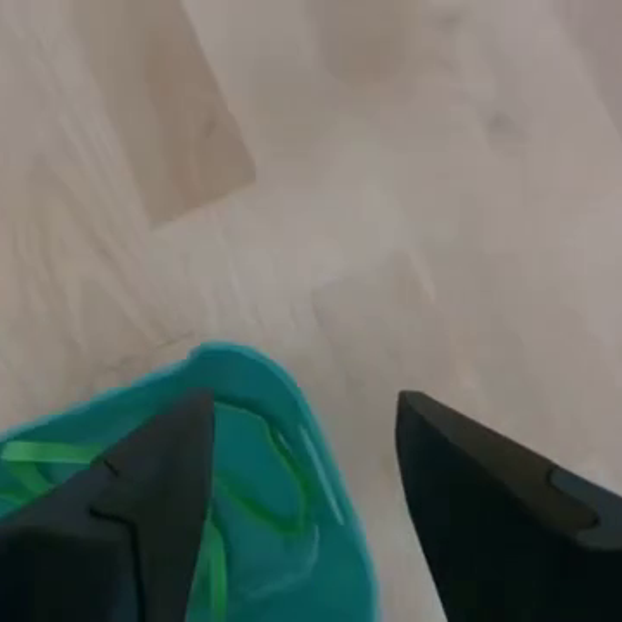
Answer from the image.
Advance the TCP 40 mm along its approach direction: would it remain short of the teal basket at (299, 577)? Write 1 for yes and 0 for no.
1
In the picture from the camera on the wrist, what's the up/down difference between the teal basket and the gripper's direction line?
108 mm down
